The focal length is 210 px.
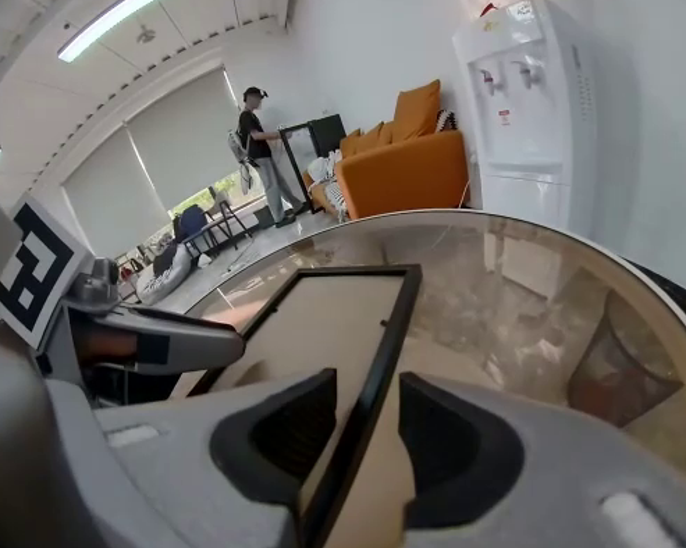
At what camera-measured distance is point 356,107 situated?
5.680ft

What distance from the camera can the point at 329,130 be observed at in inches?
89.53

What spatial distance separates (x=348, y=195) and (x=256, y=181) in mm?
2790

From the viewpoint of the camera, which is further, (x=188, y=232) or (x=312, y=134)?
(x=188, y=232)

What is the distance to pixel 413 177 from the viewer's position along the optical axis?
923mm

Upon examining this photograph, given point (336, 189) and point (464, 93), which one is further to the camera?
point (336, 189)

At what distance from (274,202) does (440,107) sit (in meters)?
2.37

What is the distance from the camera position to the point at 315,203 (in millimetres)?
2595

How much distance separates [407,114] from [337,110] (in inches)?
65.15

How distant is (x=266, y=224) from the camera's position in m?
3.13

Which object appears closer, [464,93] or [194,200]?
[464,93]

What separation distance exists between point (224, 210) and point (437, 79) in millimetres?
2858

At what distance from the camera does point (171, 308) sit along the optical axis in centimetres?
194.7

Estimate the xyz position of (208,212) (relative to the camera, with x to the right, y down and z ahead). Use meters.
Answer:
(-2.044, -0.911, 2.835)

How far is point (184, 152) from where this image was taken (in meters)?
2.57

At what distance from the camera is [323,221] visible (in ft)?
7.35

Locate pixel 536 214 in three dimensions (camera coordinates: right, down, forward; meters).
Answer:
(0.554, -0.169, 0.448)
